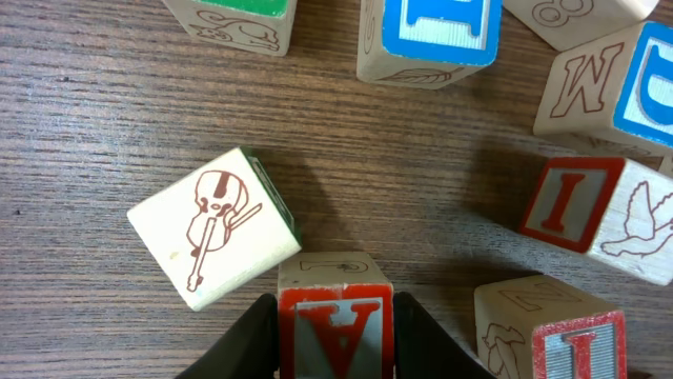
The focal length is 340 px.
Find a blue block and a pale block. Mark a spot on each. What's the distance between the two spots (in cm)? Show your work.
Blue block: at (437, 31), depth ~ 8.3 cm
Pale block: at (218, 214), depth ~ 8.2 cm
Gap across the image ~ 6.9 cm
Depth gap = 8.3 - 8.2 = 0.1 cm
Distance = sqrt(gap across the image**2 + depth gap**2) = sqrt(6.9**2 + 0.1**2) = 6.9 cm
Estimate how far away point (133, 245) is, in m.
0.108
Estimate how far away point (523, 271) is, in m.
0.126
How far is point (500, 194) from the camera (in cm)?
12.1
